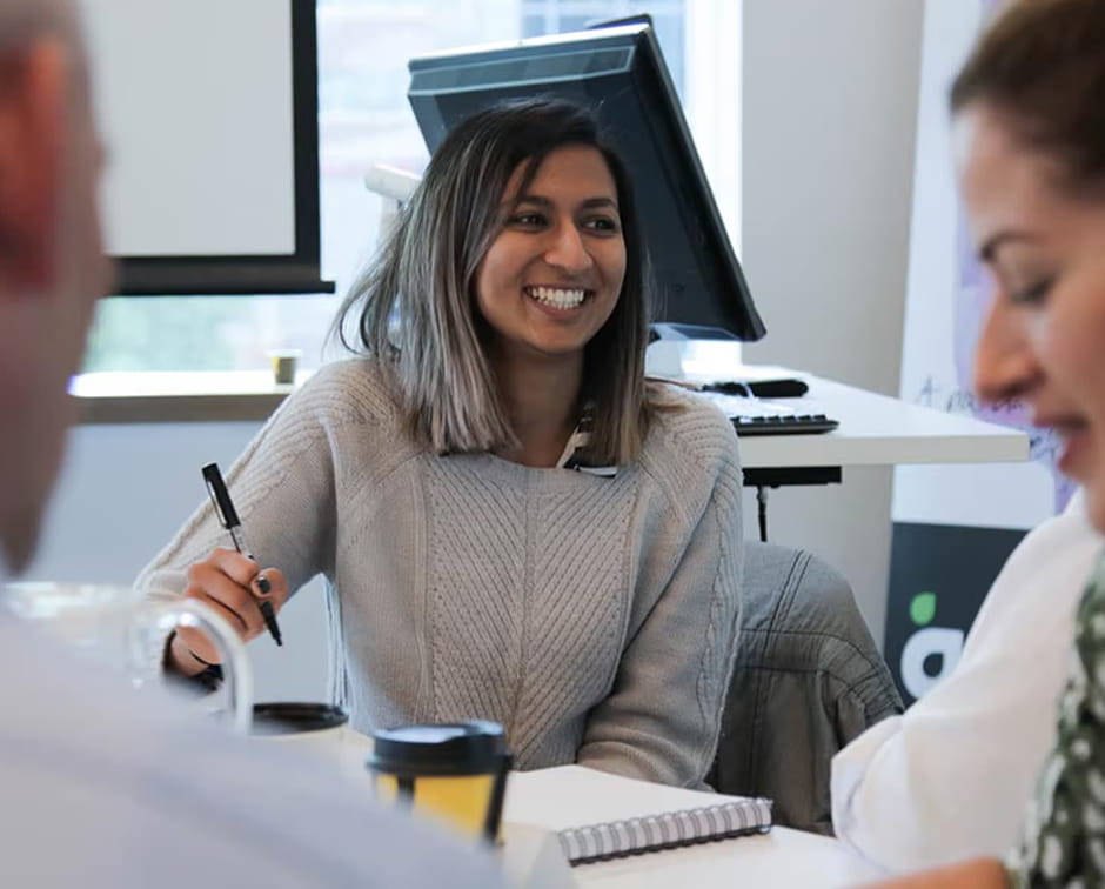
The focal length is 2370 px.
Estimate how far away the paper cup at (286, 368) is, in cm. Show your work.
Edges: (284, 349), (284, 386)
Actual span ≈ 5.0 cm
Apparent span = 386 - 349 = 37 px
Depth = focal length * actual span / apparent span = 2370 * 5.0 / 37 = 320.3 cm
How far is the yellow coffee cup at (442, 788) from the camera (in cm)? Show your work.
Edges: (367, 766), (512, 766)
Actual span ≈ 7.4 cm
Apparent span = 512 - 367 = 145 px
Depth = focal length * actual span / apparent span = 2370 * 7.4 / 145 = 121.0 cm
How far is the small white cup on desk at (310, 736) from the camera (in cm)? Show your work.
Edges: (255, 704), (369, 753)
Actual span ≈ 7.5 cm
Apparent span = sqrt((369 - 255)^2 + (753 - 704)^2) = 124 px
Depth = focal length * actual span / apparent span = 2370 * 7.5 / 124 = 143.3 cm
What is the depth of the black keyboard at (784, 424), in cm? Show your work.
Edges: (734, 426), (838, 424)
Actual span ≈ 10.2 cm
Apparent span = sqrt((838 - 734)^2 + (426 - 424)^2) = 104 px
Depth = focal length * actual span / apparent span = 2370 * 10.2 / 104 = 232.4 cm
